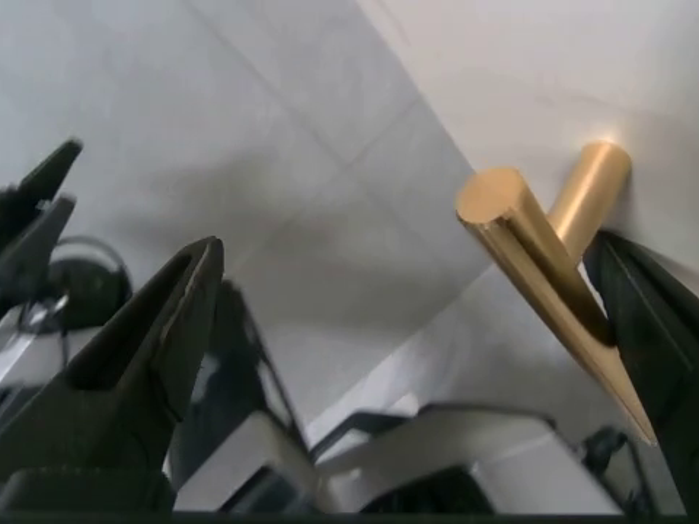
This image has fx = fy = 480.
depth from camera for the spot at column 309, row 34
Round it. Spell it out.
twenty-one inches
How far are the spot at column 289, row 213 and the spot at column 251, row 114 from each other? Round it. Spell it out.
six inches
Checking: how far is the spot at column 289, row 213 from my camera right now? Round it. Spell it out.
twenty-seven inches
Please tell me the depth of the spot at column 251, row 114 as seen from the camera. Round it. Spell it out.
twenty-three inches
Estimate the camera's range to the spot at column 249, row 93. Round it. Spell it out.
twenty-two inches
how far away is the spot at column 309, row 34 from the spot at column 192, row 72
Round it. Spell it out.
five inches
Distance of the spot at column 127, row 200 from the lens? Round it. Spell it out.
twenty-four inches
